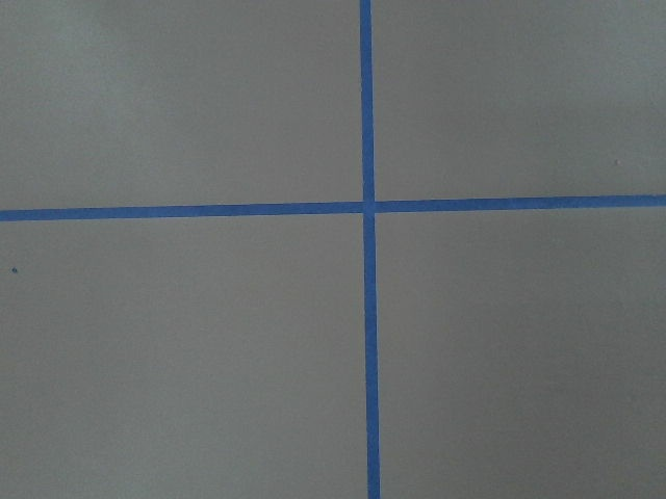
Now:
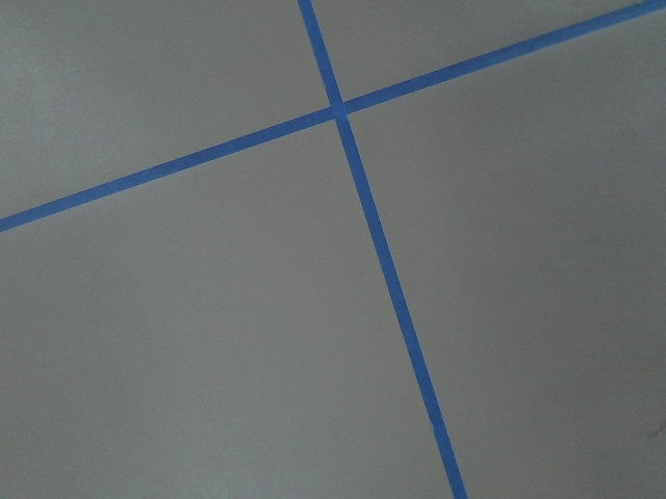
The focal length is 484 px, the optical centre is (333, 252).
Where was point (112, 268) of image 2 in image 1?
[127, 283]
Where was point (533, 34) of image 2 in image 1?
[555, 194]
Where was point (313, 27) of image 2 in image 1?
[368, 130]
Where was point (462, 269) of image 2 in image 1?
[436, 380]
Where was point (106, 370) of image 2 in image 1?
[90, 373]
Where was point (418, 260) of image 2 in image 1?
[400, 360]
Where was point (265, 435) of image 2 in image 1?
[214, 477]
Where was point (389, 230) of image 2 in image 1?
[382, 325]
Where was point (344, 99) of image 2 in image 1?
[377, 199]
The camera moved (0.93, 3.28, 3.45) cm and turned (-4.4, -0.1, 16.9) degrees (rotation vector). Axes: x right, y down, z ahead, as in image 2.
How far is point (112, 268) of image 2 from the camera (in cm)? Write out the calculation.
In image 1: (127, 283)
Lens distortion: small
Without the rotation = (127, 283) rotated by (4.4, 0.1, -16.9) degrees = (142, 304)
Parallax in y = 304 - 268 = 36 px
Pixels from centre = 304 - 252 = 52 px
Depth = (focal length × move down - pixels from centre × move ahead) / parallax = (484 × 3.28 - 52 × 3.45) / 36 = (1587.52 - 179.4) / 36 = 1408.12 / 36 = 39.1 cm
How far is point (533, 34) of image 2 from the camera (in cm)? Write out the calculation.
In image 1: (555, 194)
Lens distortion: small
Without the rotation = (555, 194) rotated by (4.4, 0.1, -16.9) degrees = (527, 93)
Parallax in y = 93 - 34 = 59 px
Pixels from centre = 93 - 252 = -159 px
Depth = (focal length × move down - pixels from centre × move ahead) / parallax = (484 × 3.28 - (-159) × 3.45) / 59 = (1587.52 - (-548.55)) / 59 = 2136.07 / 59 = 36.2 cm
